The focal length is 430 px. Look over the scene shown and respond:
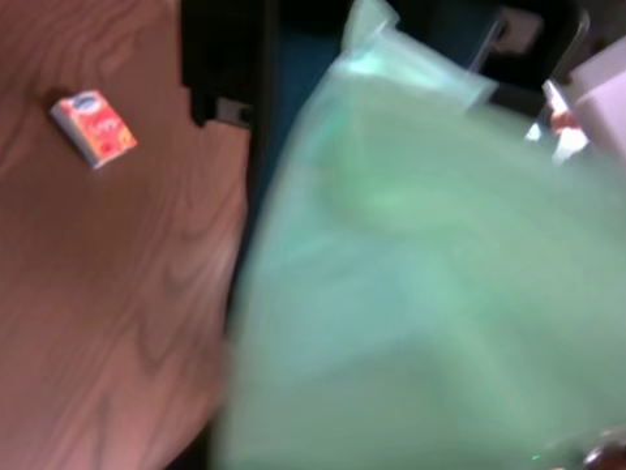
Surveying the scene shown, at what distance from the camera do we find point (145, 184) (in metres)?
0.51

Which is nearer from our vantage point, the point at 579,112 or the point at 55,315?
the point at 579,112

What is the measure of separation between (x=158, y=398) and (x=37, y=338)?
0.422 ft

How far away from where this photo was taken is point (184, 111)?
0.64m

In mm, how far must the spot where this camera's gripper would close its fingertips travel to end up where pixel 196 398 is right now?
399

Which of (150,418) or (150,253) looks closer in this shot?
(150,418)

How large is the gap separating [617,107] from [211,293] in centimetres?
45.1

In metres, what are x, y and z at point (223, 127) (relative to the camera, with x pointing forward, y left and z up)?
(0.718, 0.154, 0.184)

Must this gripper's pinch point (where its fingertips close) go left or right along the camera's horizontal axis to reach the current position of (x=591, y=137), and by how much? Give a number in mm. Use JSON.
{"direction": "right", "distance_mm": 132}

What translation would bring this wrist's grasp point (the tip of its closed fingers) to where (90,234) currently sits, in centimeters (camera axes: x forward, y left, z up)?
(32.4, 22.1, 3.4)

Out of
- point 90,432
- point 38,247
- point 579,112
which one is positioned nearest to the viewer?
point 579,112

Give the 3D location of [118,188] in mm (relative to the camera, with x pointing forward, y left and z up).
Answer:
(473, 223, 53)

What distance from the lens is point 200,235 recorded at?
1.831ft

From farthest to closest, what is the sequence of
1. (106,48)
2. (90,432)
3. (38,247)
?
(106,48) → (38,247) → (90,432)

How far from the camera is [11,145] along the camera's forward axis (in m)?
0.39

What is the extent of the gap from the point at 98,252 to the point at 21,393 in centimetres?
14.9

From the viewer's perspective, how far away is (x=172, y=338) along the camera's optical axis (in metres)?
0.45

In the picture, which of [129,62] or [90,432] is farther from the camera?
[129,62]

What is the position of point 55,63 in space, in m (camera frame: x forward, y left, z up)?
(0.468, 0.295, 0.196)

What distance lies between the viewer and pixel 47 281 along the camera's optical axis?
1.193 ft

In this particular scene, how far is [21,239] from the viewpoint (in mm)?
360

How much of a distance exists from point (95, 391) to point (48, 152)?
241mm

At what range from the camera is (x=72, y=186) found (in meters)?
0.42

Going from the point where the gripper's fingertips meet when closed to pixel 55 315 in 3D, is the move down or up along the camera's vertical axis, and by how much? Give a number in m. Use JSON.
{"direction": "down", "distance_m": 0.036}

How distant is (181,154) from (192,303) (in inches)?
8.71

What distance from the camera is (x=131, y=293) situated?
1.415ft
